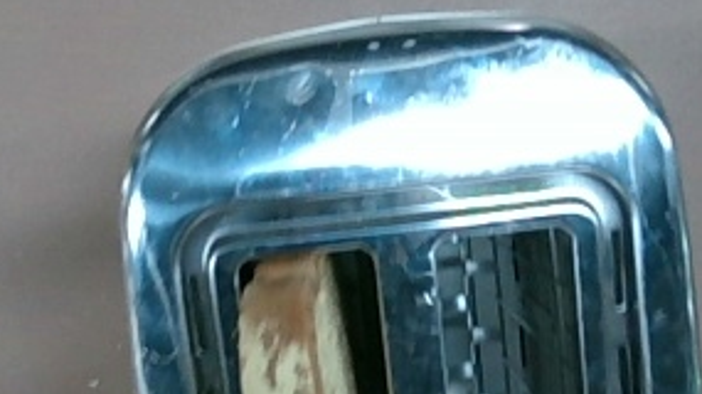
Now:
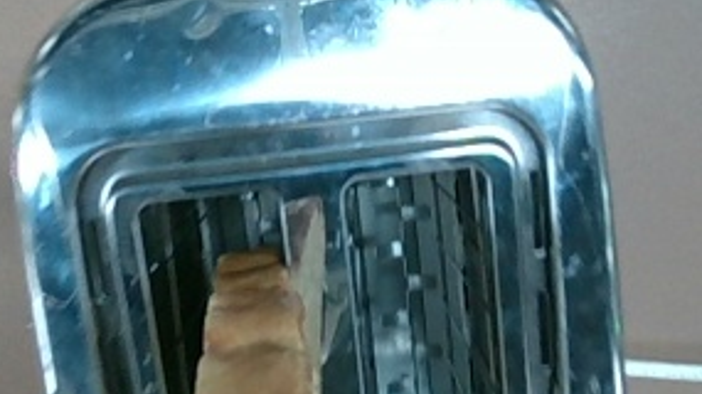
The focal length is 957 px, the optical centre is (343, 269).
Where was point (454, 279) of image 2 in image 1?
[512, 332]
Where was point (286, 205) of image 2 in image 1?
[380, 262]
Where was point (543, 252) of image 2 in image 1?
[624, 307]
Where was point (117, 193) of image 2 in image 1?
[217, 250]
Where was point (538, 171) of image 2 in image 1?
[620, 229]
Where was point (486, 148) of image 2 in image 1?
[570, 208]
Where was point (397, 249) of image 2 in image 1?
[461, 303]
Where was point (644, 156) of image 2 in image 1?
[692, 215]
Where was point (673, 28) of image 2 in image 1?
out of view
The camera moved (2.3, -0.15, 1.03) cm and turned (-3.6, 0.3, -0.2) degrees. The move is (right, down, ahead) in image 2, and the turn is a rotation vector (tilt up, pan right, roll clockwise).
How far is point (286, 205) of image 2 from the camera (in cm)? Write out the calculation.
Match in image 1: (380, 262)
Lens distortion: small
Without the rotation = (380, 262) rotated by (3.6, -0.3, 0.2) degrees = (375, 202)
Shift in x = 375 − 286 = 89 px
Pixels from centre = 375 − 343 = 32 px
Depth = (focal length × move right − pixels from centre × move ahead) / shift = (957 × 2.3 − 32 × 1.03) / 89 = (2201.1 − 32.96) / 89 = 2168.14 / 89 = 24.4 cm
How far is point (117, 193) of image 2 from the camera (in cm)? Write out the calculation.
Match in image 1: (217, 250)
Lens distortion: small
Without the rotation = (217, 250) rotated by (3.6, -0.3, 0.2) degrees = (212, 189)
Shift in x = 212 − 117 = 95 px
Pixels from centre = 212 − 343 = -131 px
Depth = (focal length × move right − pixels from centre × move ahead) / shift = (957 × 2.3 − (-131) × 1.03) / 95 = (2201.1 − (-134.93)) / 95 = 2336.03 / 95 = 24.6 cm
